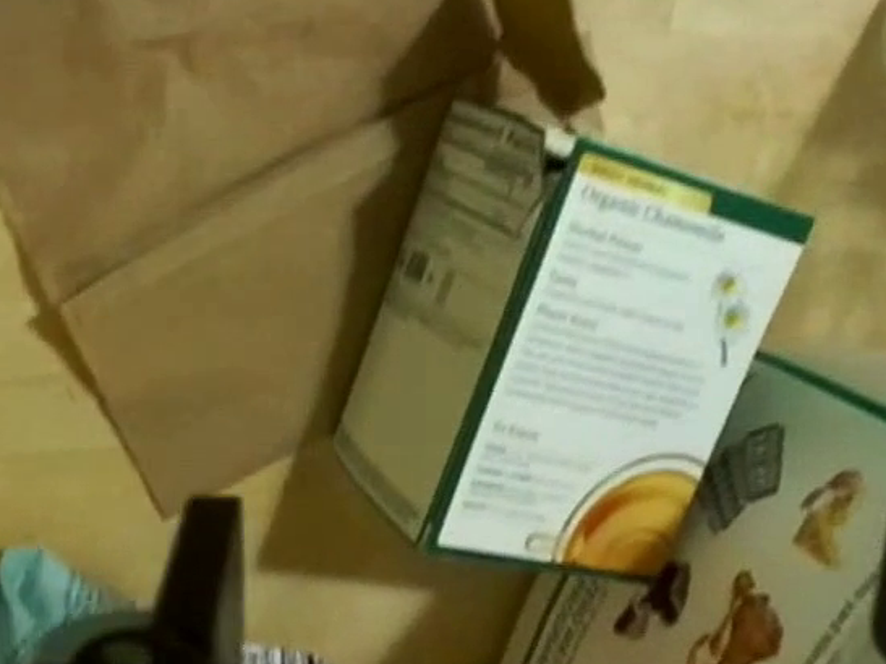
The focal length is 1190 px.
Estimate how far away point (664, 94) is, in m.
0.359
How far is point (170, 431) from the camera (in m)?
0.343
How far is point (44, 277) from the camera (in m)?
0.315
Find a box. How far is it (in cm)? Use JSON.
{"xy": [592, 271], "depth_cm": 29.4}
